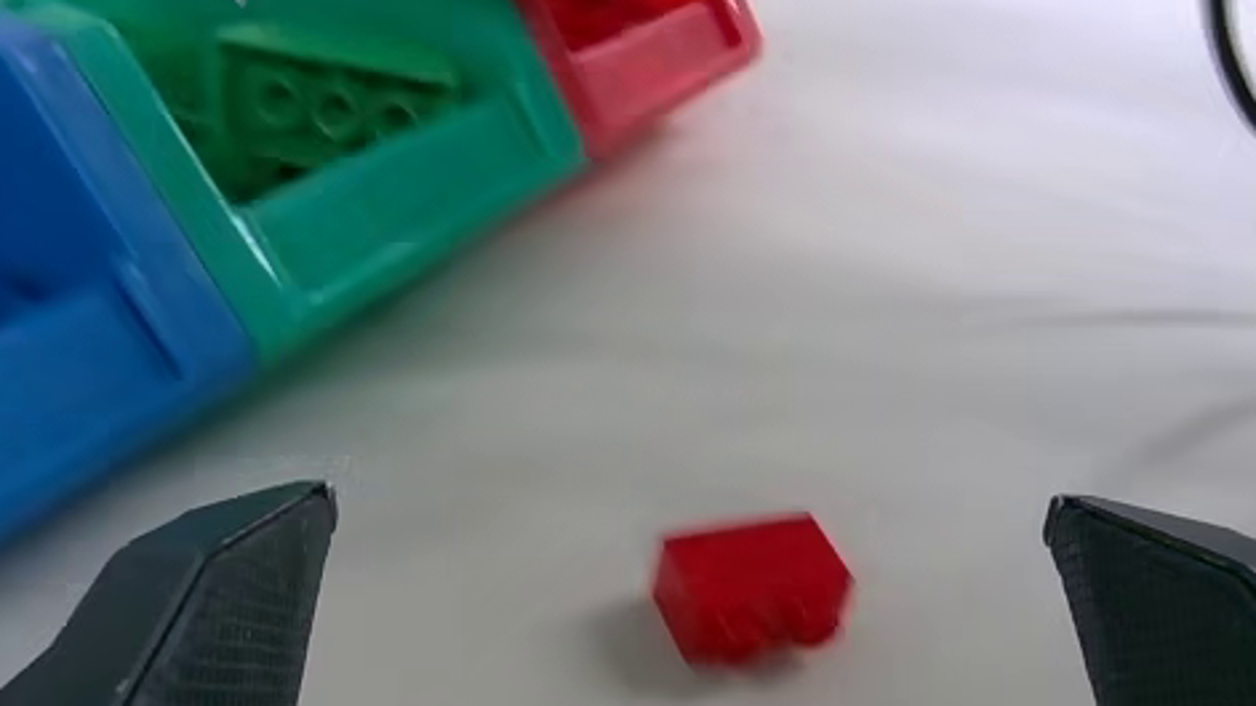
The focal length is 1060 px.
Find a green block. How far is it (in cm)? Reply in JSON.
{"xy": [334, 129], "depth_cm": 27.2}
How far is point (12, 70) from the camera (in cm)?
17.4
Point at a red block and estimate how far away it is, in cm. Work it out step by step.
Position in the image: (742, 590)
Opposite edges: (661, 607), (850, 576)
Apparent span = sqrt((850 - 661)**2 + (607 - 576)**2) = 192 px
True span ~ 3.5 cm
Distance = focal length * true span / apparent span = 1060 * 3.5 / 192 = 19.3 cm
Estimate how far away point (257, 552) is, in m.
0.08
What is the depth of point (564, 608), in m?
0.19
